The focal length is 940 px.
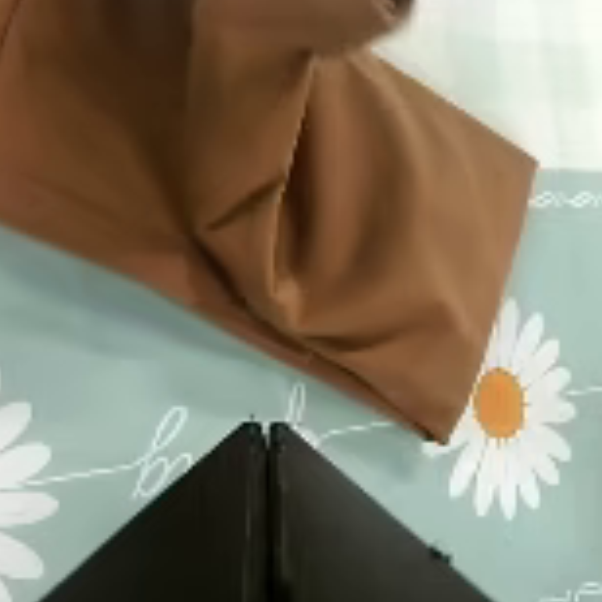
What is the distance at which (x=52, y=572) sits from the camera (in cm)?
36.8

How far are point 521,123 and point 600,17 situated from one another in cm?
10.8

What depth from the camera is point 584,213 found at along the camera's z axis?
1.862 feet

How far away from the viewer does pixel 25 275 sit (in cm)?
37.7

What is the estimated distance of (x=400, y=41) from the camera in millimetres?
504

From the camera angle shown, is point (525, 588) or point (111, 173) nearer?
point (111, 173)

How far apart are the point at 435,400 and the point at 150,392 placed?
149 millimetres

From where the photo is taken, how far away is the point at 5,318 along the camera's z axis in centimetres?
37.0

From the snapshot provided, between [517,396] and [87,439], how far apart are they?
247mm

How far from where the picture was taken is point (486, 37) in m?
0.539

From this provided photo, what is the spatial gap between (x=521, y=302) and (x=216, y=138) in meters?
0.213

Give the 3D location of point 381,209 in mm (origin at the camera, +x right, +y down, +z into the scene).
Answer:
(40, -46, 473)

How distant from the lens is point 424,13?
0.515 metres

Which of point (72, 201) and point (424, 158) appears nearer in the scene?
point (72, 201)

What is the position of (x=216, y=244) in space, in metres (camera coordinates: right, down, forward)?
(-0.037, -0.025, 0.413)

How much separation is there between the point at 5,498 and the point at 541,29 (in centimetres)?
40.7

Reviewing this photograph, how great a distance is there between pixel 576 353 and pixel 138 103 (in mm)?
294

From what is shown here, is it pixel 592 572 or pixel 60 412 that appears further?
pixel 592 572

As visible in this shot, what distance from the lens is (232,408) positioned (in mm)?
421

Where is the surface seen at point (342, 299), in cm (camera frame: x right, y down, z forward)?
(1.9, -0.1, 44.8)

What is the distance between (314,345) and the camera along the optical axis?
1.439 ft
